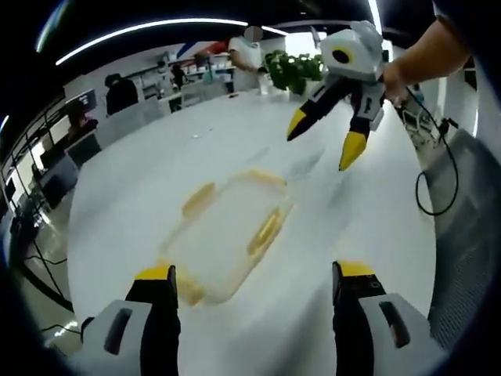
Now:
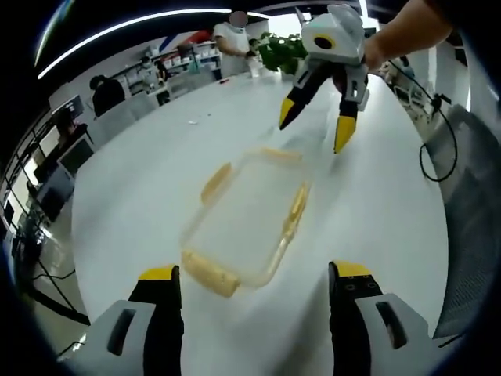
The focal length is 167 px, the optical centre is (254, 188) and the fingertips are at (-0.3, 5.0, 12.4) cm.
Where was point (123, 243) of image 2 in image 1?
[113, 241]
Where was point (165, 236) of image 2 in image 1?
[148, 243]
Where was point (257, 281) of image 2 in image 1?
[219, 297]
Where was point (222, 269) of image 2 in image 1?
[190, 281]
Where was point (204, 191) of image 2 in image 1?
[186, 206]
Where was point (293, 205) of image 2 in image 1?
[261, 230]
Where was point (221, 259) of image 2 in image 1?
[191, 271]
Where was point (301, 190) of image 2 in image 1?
[272, 216]
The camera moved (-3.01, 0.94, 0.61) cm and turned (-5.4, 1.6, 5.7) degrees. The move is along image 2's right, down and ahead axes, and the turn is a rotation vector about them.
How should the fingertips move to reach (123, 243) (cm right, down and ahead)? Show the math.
Match in image 1: (113, 241)
Lens distortion: too large to triangulate
Depth ≈ 17.3 cm
Right of the camera ≈ -18.8 cm
Down from the camera ≈ 7.8 cm
Offset = (right, down, depth) − fingertips = (-18.8, 7.8, 17.3) − (-0.3, 5.0, 12.4) = (-18.5, 2.8, 4.9) cm
Is that point where the fingertips would close? no
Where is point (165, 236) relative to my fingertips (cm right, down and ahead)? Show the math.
Match in image 1: (148, 243)
Lens distortion: too large to triangulate
Depth ≈ 17.7 cm
Right of the camera ≈ -10.9 cm
Down from the camera ≈ 5.9 cm
Offset = (right, down, depth) − fingertips = (-10.9, 5.9, 17.7) − (-0.3, 5.0, 12.4) = (-10.6, 0.9, 5.3) cm
Is that point where the fingertips would close? no
